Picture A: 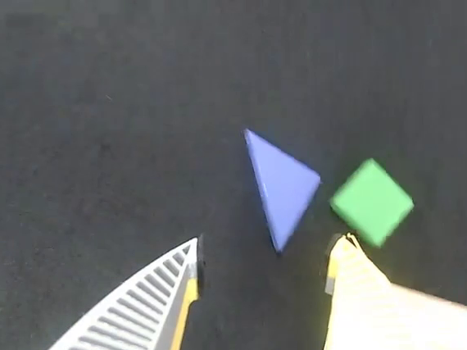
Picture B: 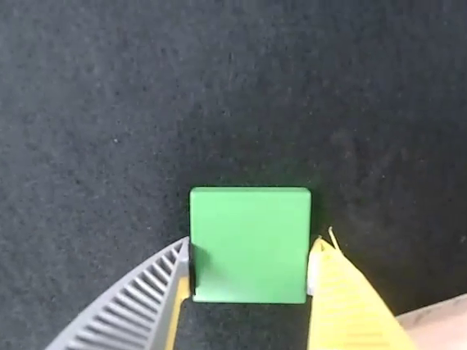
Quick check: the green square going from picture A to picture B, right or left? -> left
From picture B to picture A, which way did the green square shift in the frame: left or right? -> right
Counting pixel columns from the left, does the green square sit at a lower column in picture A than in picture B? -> no
